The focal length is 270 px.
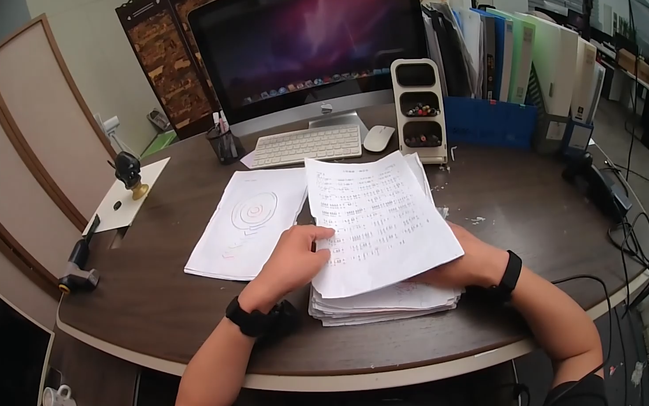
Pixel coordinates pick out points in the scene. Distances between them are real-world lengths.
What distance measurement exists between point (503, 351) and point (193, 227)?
63.4cm

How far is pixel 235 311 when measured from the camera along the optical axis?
28.7cm

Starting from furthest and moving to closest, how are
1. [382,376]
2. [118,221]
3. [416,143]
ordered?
[118,221]
[416,143]
[382,376]

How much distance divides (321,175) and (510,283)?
0.370m

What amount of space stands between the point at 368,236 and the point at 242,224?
263mm

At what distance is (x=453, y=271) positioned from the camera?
0.314 meters

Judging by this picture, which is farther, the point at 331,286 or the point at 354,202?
the point at 354,202

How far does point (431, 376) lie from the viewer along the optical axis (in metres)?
0.293

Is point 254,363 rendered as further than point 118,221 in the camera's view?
No

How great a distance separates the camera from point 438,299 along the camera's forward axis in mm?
334

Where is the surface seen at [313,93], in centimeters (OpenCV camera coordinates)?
(-4.0, -42.6, 98.4)

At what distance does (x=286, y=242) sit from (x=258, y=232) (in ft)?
0.635

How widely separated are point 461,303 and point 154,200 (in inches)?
31.28

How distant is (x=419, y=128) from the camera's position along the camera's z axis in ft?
1.941

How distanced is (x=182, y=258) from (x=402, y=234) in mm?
421

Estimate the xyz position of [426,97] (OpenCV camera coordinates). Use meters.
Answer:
(0.251, -0.262, 0.594)

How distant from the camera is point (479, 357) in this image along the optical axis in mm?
288

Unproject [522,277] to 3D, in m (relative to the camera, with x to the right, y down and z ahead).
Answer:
(0.253, 0.089, 0.264)

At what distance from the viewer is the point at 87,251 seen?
580 millimetres

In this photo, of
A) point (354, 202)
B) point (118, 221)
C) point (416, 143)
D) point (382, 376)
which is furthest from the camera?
point (118, 221)

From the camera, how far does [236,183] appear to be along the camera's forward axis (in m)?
0.630

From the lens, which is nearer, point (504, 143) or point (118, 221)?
point (504, 143)

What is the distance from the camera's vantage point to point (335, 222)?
0.437 m
